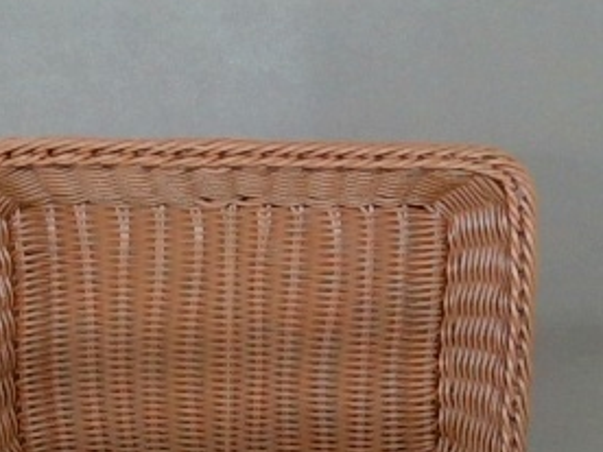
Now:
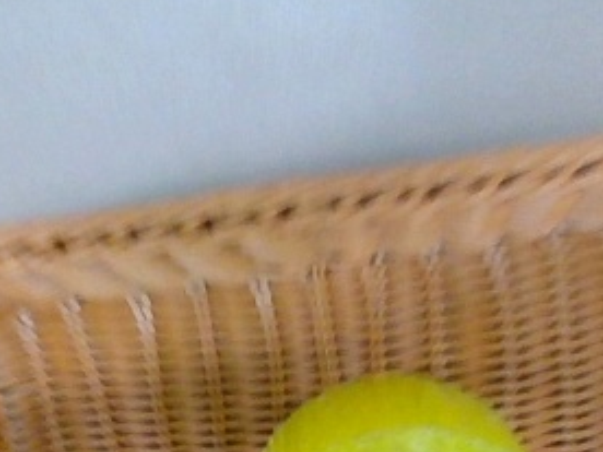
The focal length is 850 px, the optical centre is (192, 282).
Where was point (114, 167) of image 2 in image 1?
[121, 126]
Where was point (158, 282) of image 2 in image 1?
[138, 194]
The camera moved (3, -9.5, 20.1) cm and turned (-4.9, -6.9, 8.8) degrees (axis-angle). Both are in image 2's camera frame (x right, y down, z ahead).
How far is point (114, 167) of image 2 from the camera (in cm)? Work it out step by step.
Match in image 1: (121, 126)
Lens distortion: small
Without the rotation = (121, 126) rotated by (4.9, 6.9, -8.8) degrees = (194, 56)
Shift in y = 56 − 167 = -111 px
Pixels from centre = 56 − 282 = -226 px
Depth = (focal length × move down − pixels from centre × move ahead) / shift = (850 × (-9.5) − (-226) × 20.1) / (-111) = (-8075 − (-4542.6)) / (-111) = -3532.4 / (-111) = 31.8 cm
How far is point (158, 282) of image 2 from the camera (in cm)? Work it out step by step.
Match in image 1: (138, 194)
Lens distortion: small
Without the rotation = (138, 194) rotated by (4.9, 6.9, -8.8) degrees = (222, 122)
Shift in y = 122 − 282 = -160 px
Pixels from centre = 122 − 282 = -160 px
Depth = (focal length × move down − pixels from centre × move ahead) / shift = (850 × (-9.5) − (-160) × 20.1) / (-160) = (-8075 − (-3216)) / (-160) = -4859 / (-160) = 30.4 cm
